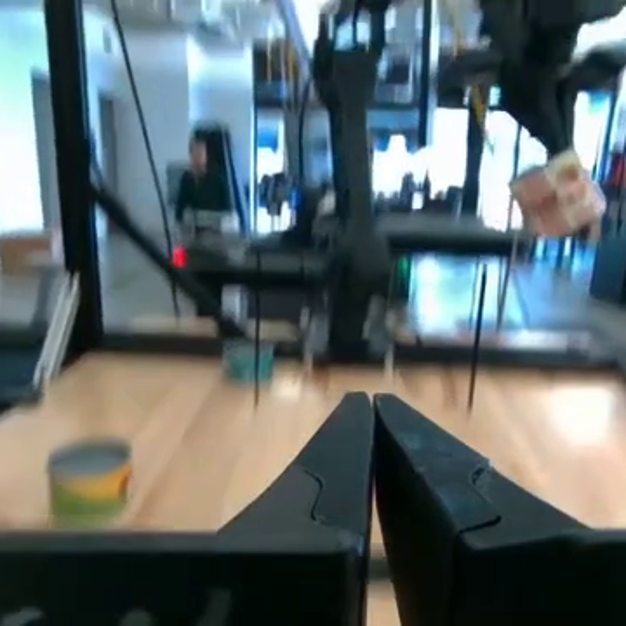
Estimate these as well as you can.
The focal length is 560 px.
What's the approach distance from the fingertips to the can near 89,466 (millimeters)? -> 264 mm
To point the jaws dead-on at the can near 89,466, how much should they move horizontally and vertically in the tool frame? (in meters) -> Left 0.189 m; down 0.202 m
